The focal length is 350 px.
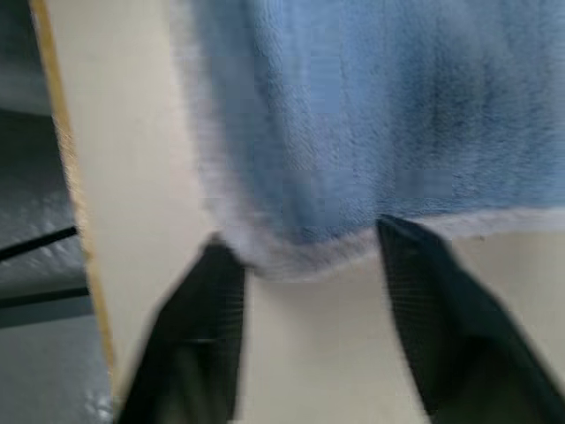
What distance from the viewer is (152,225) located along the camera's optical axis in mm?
107

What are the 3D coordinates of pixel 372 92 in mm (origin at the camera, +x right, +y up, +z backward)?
(28, 35, -103)

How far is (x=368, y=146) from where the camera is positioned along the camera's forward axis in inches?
4.11

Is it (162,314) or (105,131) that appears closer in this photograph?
(162,314)

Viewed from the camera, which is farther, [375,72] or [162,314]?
[375,72]

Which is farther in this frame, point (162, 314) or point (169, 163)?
point (169, 163)

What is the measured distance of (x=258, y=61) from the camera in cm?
10.0

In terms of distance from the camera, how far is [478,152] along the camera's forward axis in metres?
0.105

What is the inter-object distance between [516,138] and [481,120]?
0.039 feet

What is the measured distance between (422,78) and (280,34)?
0.044 metres

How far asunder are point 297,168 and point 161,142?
0.133 ft

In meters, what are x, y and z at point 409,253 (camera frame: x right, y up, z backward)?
(0.030, -0.010, -0.079)

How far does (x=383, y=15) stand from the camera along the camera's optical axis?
0.101 meters

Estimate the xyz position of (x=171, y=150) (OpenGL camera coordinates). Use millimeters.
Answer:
(-31, 18, -103)

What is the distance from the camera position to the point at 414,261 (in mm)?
77

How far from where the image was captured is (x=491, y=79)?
104 millimetres

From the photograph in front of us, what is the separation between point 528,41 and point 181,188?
11.1 cm

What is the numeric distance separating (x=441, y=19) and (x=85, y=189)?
117 mm

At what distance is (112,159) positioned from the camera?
105 millimetres

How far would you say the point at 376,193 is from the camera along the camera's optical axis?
0.346 ft

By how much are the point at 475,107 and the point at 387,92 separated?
0.087ft
